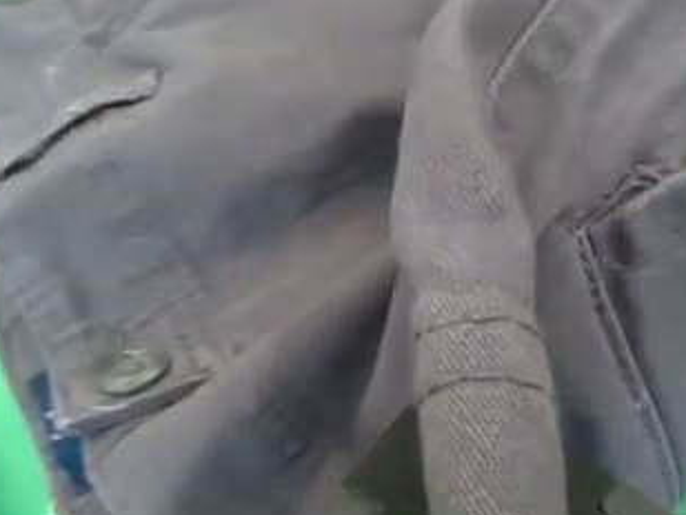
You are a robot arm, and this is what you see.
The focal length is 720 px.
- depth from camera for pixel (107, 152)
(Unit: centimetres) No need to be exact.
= 21
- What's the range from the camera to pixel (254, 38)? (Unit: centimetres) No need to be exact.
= 22
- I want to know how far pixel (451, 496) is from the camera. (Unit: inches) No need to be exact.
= 3
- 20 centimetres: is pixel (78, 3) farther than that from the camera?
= Yes.
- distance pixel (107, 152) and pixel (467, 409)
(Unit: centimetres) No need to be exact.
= 17
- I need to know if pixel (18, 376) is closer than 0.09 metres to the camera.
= No.
